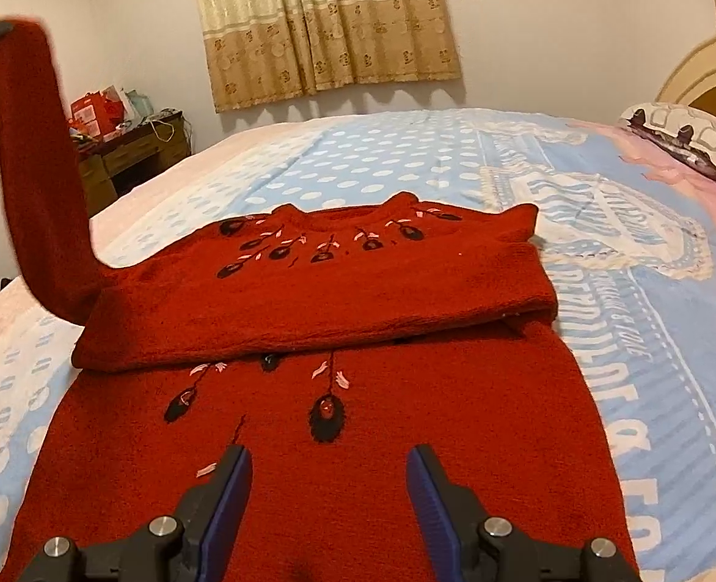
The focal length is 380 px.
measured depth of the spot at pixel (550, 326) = 21 centimetres.
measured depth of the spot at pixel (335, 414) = 19 centimetres.
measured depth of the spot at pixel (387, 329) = 23 centimetres.
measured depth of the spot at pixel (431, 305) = 23 centimetres.
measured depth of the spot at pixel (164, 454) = 18 centimetres.
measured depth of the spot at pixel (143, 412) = 21 centimetres.
